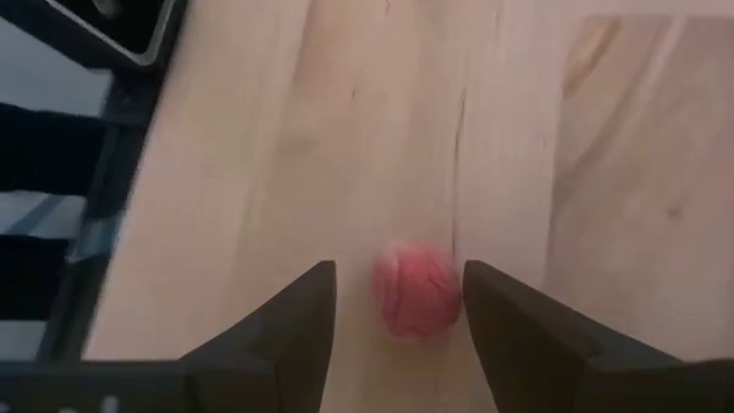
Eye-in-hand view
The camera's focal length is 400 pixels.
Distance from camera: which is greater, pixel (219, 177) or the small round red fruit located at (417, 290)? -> Pixel (219, 177)
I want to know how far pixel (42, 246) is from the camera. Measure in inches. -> Around 6 in
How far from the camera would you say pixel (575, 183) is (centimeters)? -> Around 11 cm
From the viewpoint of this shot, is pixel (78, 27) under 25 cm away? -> Yes
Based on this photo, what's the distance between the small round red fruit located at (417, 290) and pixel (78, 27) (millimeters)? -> Around 134 mm
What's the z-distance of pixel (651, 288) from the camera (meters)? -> Around 0.10 m
